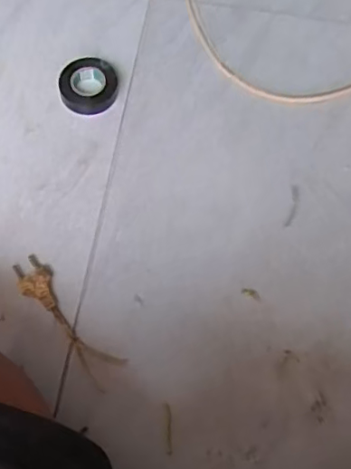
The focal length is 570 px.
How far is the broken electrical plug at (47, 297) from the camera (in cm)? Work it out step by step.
Edges: (29, 255), (118, 365)
Actual size ≈ 13.3 cm
Apparent size = √((118 − 29)² + (365 − 255)²) = 141 px
Depth = focal length × actual size / apparent size = 570 × 13.3 / 141 = 53.8 cm
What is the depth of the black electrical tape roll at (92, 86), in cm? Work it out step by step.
Edges: (58, 85), (118, 85)
Actual size ≈ 6.8 cm
Apparent size = 118 − 58 = 60 px
Depth = focal length × actual size / apparent size = 570 × 6.8 / 60 = 64.6 cm
